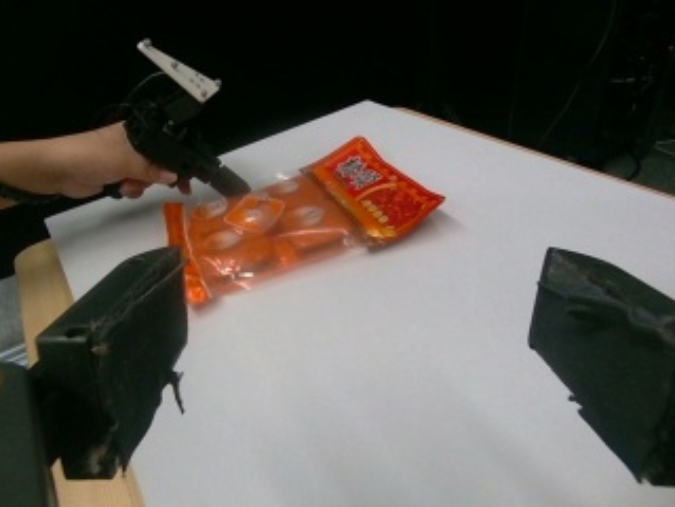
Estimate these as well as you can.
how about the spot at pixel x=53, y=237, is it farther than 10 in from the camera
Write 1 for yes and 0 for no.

1

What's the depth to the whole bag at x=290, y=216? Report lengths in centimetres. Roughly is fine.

45 cm

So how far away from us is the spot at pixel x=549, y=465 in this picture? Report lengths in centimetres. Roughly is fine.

25 cm

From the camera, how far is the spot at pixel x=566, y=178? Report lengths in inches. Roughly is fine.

19 in

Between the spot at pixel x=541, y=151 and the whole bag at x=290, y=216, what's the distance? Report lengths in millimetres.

1399 mm

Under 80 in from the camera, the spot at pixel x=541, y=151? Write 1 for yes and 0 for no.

1

